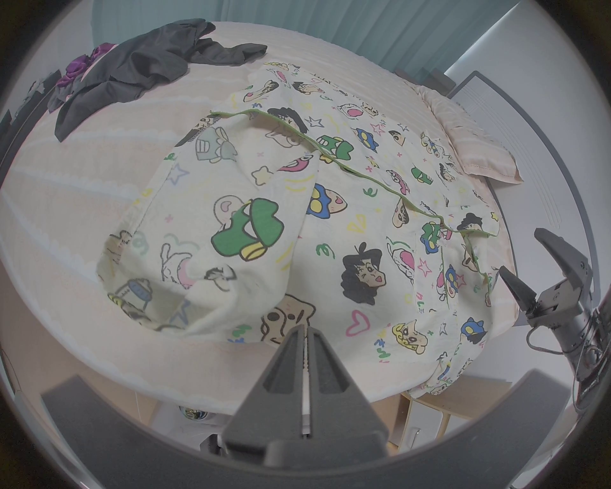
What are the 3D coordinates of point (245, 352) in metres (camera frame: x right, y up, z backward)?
(-0.043, -0.078, -0.103)

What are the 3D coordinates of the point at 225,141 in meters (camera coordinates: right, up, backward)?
(-0.078, 0.101, -0.136)

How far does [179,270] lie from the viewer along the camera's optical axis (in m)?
0.099

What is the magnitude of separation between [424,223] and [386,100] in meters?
0.408

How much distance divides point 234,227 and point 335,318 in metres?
0.097

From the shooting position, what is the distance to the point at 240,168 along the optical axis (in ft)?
0.459

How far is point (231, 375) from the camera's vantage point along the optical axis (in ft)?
0.312

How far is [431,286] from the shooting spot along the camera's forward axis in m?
0.175

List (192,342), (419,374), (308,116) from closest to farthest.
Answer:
1. (192,342)
2. (419,374)
3. (308,116)

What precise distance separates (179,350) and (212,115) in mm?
237

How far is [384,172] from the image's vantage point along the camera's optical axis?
0.195 metres

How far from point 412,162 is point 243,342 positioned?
1.125ft

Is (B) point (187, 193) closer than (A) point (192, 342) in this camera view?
No

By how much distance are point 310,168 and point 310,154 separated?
0.028 m

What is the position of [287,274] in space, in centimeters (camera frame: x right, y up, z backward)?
(-1.3, -2.1, -11.5)

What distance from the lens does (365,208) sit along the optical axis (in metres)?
0.167

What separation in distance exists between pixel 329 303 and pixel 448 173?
1.397 ft

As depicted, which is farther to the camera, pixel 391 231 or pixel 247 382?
pixel 391 231

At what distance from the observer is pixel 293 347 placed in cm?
6.9

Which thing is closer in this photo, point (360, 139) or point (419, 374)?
point (419, 374)

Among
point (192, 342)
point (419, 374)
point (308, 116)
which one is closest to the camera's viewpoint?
point (192, 342)

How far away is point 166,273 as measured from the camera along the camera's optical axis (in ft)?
0.312

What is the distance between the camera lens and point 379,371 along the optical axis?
0.128 meters
